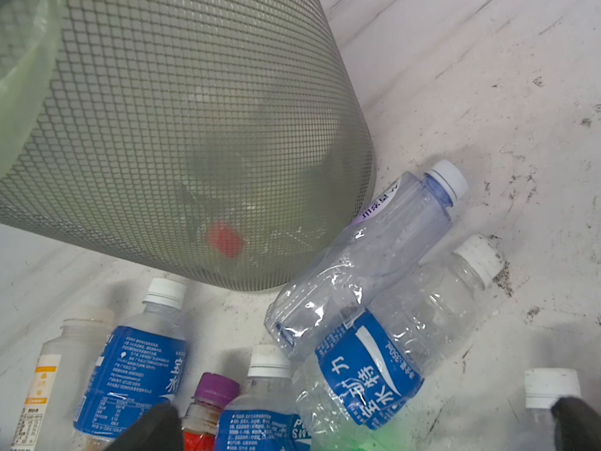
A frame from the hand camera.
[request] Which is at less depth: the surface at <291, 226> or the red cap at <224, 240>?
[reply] The red cap at <224, 240>.
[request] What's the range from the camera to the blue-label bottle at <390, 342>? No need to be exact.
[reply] 24 centimeters.
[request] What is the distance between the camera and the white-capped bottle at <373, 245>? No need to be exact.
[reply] 29 centimeters.
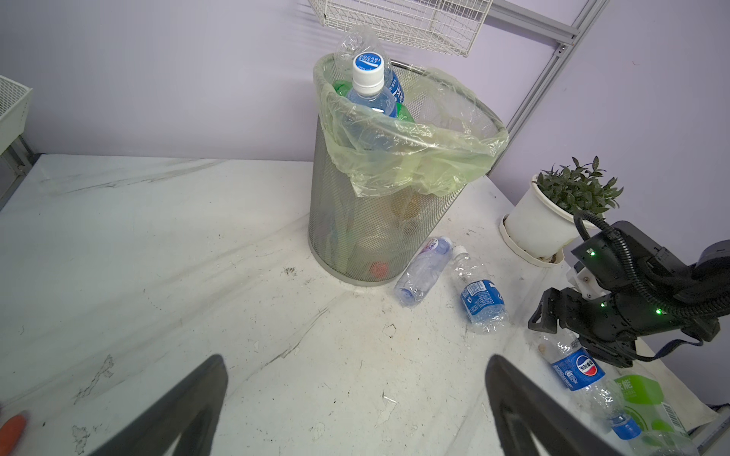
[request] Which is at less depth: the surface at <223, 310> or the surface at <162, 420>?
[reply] The surface at <162, 420>.
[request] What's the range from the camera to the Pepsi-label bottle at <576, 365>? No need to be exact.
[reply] 41 centimeters.
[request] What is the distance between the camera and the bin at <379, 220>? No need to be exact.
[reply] 34 centimeters.
